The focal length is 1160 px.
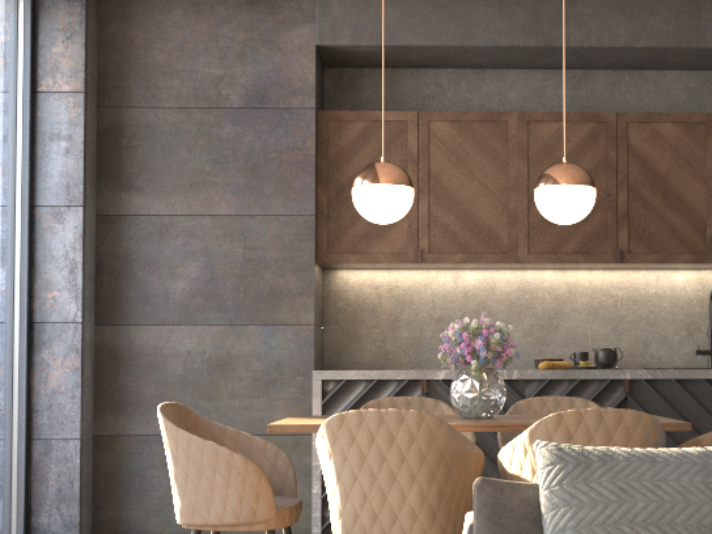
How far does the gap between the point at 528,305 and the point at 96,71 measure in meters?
2.77

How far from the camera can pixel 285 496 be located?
14.9 feet

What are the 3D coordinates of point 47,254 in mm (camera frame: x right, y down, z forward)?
(-1580, -59, 6163)

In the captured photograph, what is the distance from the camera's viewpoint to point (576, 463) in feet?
8.74

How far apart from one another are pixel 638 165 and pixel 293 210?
1.96m

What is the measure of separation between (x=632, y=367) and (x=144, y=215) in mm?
2934

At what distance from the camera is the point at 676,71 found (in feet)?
22.5

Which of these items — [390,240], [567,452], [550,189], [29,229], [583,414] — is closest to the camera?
[567,452]

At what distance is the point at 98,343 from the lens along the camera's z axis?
21.1 feet

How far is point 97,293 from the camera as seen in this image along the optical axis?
255 inches

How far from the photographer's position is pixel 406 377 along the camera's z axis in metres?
6.21

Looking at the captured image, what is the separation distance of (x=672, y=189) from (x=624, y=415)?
128 inches

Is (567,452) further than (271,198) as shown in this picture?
No

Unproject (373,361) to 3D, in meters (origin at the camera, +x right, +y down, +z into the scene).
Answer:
(0.11, 0.56, 6.83)

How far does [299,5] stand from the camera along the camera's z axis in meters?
6.54

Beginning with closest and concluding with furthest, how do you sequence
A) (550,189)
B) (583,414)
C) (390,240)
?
(583,414), (550,189), (390,240)

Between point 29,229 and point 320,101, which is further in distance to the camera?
point 320,101

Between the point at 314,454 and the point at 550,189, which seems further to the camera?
the point at 314,454

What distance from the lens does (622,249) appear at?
21.1ft

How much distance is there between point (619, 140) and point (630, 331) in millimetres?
1138

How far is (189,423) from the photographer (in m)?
4.54

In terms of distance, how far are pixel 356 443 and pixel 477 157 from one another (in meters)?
3.27

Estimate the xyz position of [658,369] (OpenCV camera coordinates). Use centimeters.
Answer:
(164, 56, 613)
